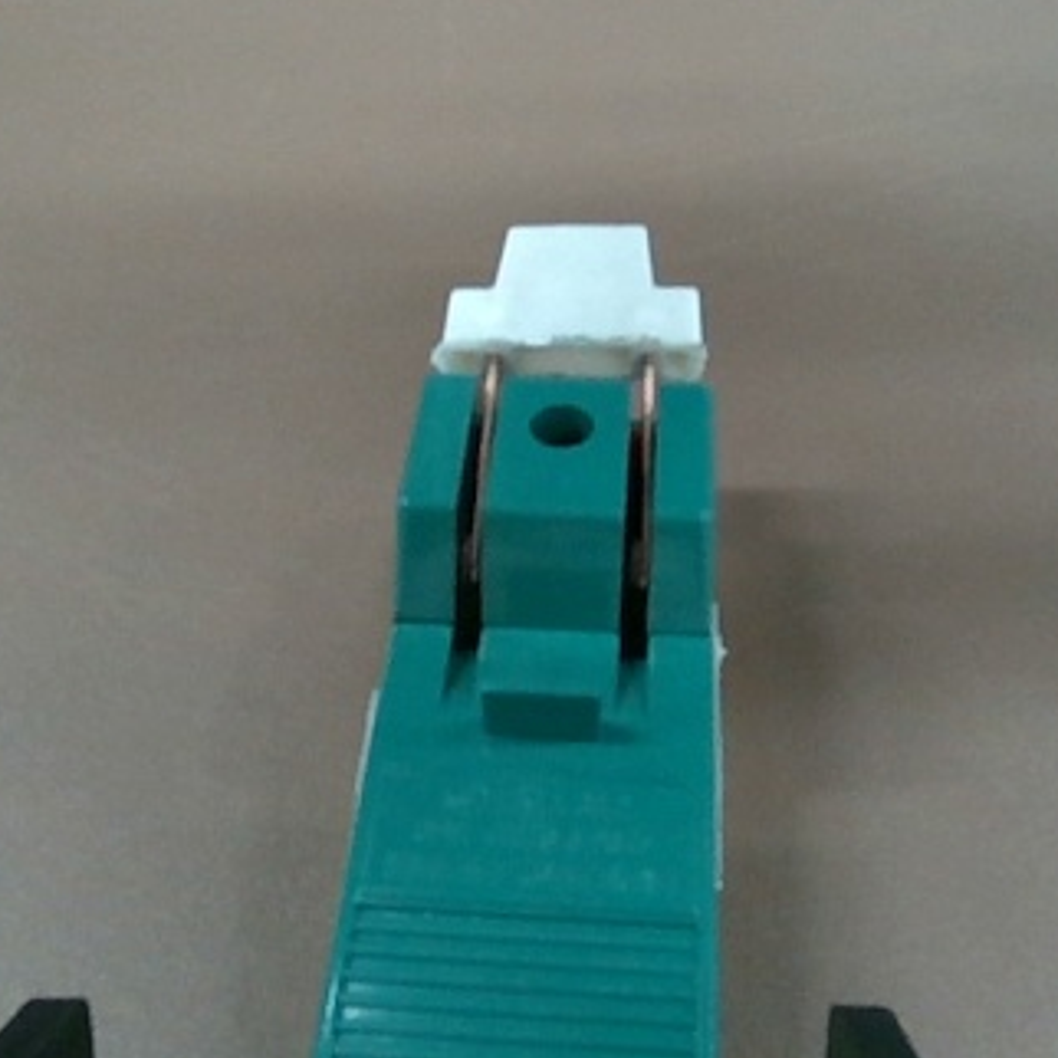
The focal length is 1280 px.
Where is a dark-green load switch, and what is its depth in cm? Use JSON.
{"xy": [517, 1030], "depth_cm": 13.5}
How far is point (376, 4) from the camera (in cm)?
37.0
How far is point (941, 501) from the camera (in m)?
0.230
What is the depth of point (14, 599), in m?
0.217
